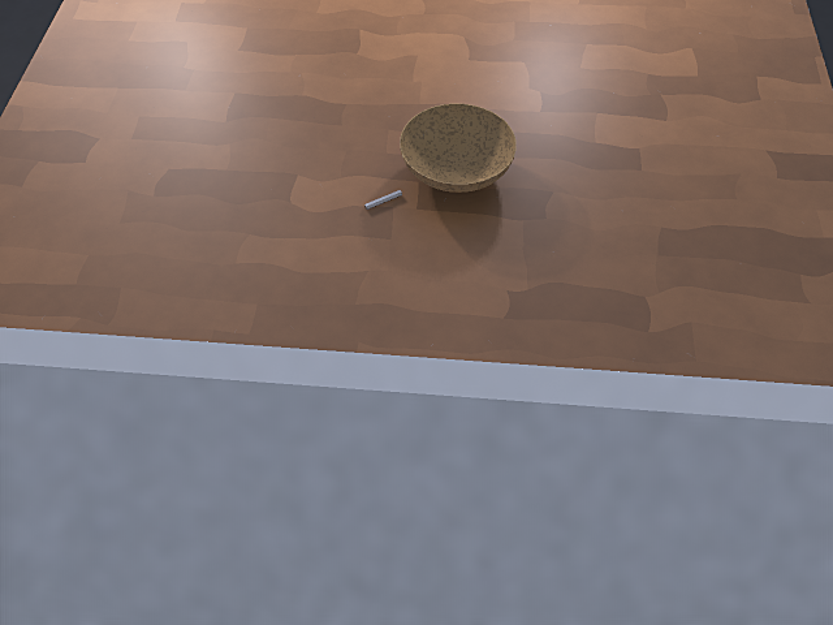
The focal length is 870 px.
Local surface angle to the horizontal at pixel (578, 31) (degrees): 0
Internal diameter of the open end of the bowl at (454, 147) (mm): 138
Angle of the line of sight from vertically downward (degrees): 36
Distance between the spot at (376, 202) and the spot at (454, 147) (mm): 135
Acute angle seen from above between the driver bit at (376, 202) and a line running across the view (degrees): 30
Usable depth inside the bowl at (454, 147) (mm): 43
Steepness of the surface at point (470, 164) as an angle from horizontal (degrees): 1
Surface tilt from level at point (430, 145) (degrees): 34
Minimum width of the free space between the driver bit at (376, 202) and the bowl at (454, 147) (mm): 26
